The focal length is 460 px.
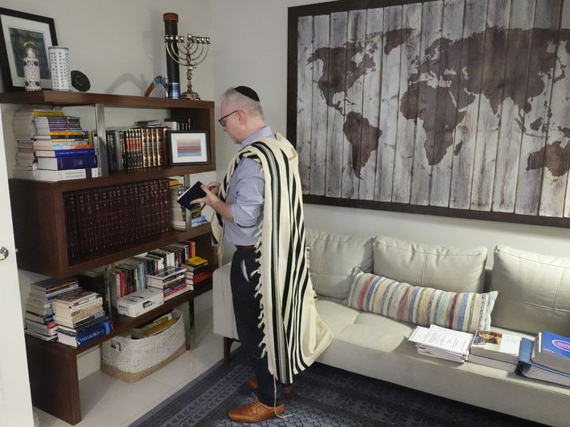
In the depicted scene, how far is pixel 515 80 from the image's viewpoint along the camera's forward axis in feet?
8.22

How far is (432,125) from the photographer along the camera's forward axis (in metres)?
2.76

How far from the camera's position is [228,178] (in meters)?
2.29

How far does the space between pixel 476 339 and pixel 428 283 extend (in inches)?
18.9

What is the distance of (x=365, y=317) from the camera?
8.55ft

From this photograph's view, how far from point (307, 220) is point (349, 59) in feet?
3.75

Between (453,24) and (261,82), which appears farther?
(261,82)

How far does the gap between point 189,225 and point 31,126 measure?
107 cm

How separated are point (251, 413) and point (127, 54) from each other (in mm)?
2218

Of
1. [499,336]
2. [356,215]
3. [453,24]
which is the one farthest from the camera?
[356,215]

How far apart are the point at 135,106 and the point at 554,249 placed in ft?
8.45

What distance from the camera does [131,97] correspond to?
248cm

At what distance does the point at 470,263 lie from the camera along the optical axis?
2.54 meters

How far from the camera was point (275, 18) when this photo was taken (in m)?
3.24

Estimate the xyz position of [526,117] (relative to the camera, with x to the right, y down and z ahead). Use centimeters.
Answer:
(132, -53, 251)

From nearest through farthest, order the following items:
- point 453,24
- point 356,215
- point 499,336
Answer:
point 499,336, point 453,24, point 356,215

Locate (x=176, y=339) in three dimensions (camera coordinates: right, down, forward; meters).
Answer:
(-0.68, 0.79, 2.92)

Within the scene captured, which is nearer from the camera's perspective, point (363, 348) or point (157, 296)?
point (363, 348)

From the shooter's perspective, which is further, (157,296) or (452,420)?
(157,296)

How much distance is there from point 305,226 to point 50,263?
1715mm

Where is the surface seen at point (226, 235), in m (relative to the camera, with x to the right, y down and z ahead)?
(-0.30, 0.11, 2.34)

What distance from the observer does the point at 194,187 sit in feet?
7.71

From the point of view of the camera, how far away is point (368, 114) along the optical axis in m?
2.95
